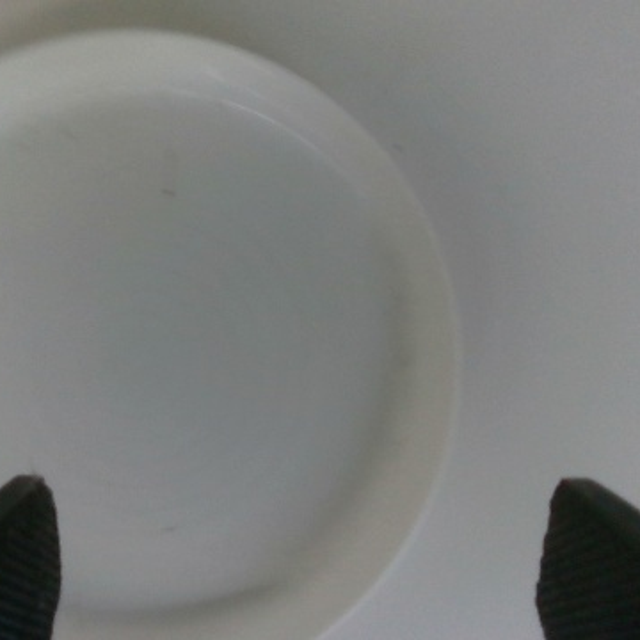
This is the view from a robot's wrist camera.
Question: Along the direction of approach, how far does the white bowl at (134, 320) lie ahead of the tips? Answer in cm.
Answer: 13.1

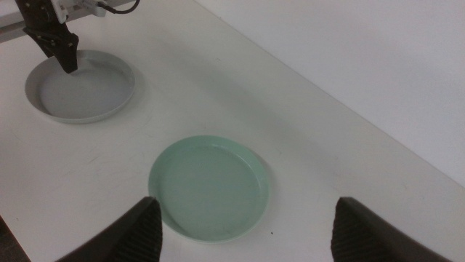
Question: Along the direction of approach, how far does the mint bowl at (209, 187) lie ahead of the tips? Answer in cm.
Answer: 35.9

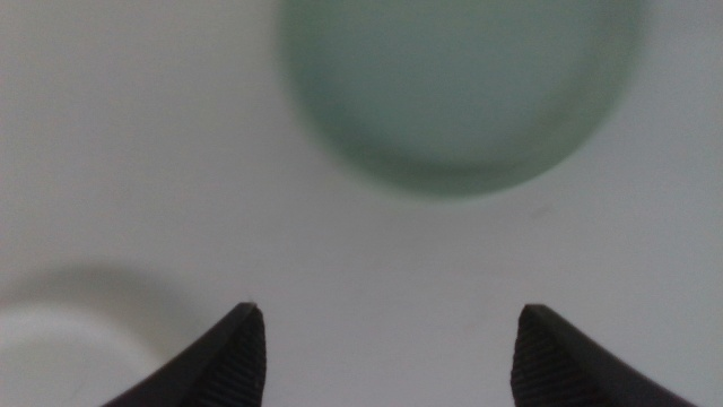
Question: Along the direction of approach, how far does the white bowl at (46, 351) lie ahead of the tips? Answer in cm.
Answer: 13.7

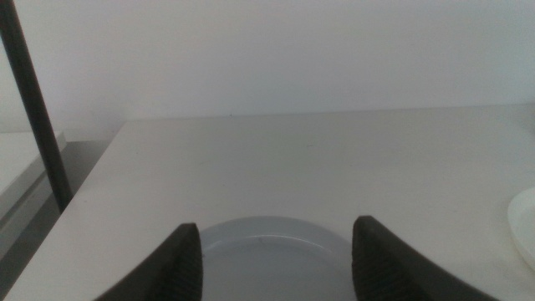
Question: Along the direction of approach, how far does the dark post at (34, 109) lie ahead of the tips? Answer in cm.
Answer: 28.6

